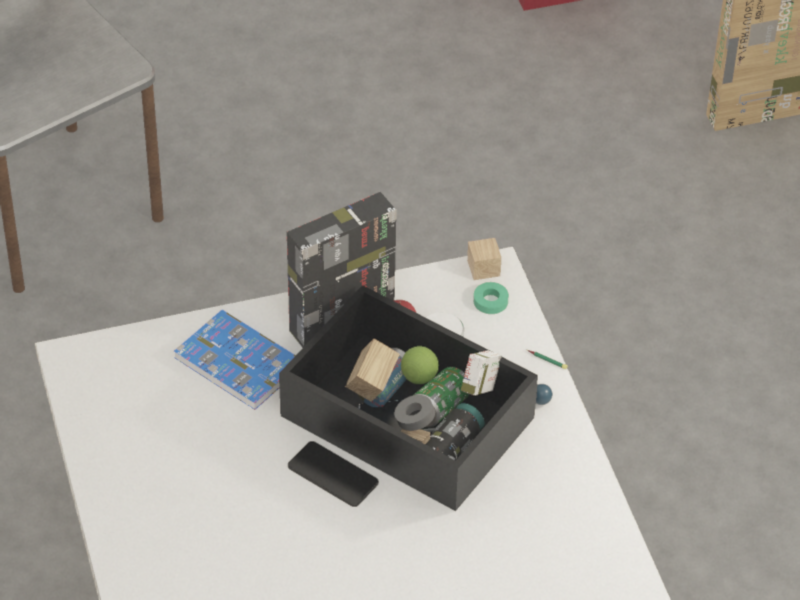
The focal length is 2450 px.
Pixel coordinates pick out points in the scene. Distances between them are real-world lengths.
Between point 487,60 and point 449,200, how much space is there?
0.508 m

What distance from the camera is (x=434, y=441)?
4312 mm

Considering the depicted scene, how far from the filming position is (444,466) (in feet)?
13.856

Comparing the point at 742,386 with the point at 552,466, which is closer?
the point at 552,466

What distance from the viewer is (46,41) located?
216.24 inches

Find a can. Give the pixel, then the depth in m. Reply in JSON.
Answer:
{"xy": [444, 393], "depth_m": 4.361}

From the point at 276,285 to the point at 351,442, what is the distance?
132.4 centimetres

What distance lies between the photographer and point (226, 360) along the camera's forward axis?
14.749ft

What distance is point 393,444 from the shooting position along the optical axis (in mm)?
4273

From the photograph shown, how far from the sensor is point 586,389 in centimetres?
542.7

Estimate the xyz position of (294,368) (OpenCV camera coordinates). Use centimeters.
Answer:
(-18.8, 12.2, 436.1)

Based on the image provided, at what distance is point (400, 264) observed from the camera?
18.624 feet

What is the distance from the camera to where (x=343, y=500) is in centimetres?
429.8

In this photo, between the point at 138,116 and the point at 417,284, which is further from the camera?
the point at 138,116

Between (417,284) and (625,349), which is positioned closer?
(417,284)

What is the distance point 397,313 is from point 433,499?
1.199 ft

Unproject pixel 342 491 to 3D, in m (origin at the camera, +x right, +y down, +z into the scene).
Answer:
(-0.101, 0.337, 4.308)

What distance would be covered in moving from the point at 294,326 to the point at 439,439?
0.397 m
